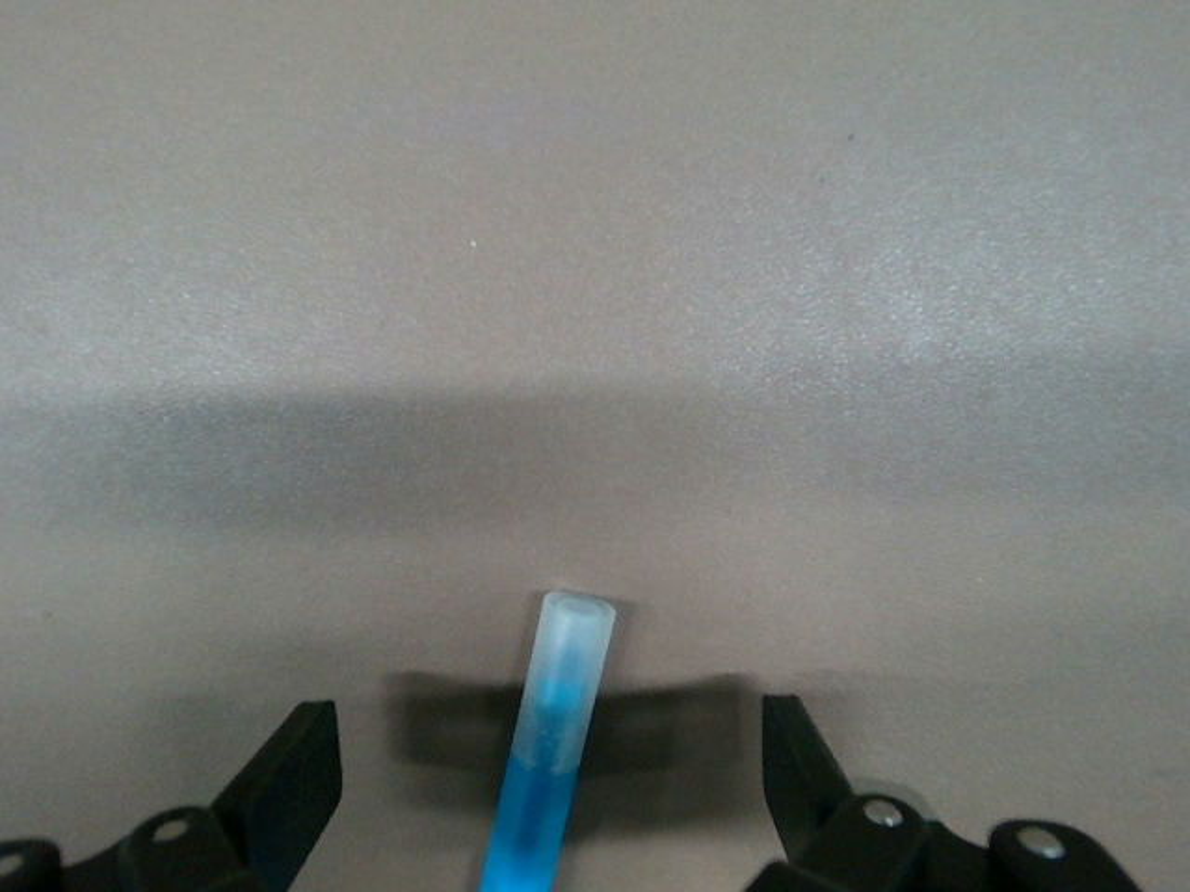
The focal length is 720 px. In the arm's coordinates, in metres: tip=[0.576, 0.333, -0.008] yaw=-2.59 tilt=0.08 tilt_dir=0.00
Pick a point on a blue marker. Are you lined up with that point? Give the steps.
Blue marker: at (545, 762)
Where the gripper would land: (552, 710)
Offset right in the picture ≈ 0.000 m
Offset up in the picture ≈ -0.005 m
Picture right, in the arm's axes = (cos(yaw), sin(yaw)) = (cos(-2.59), sin(-2.59)) = (-0.852, -0.524)
Picture up, in the arm's axes = (-sin(yaw), cos(yaw)) = (0.524, -0.852)
Move = offset right × picture right + offset up × picture up = 0.000 × (-0.852, -0.524) + (-0.005) × (0.524, -0.852) = (-0.003, 0.004) m
New position = tip + move = (0.576, 0.333) + (-0.003, 0.004) = (0.573, 0.337) m
Length of the move = √((-0.003)² + 0.004²) = 0.005 m
Lined up (within 0.02 m)? 0.005 < 0.02, so yes
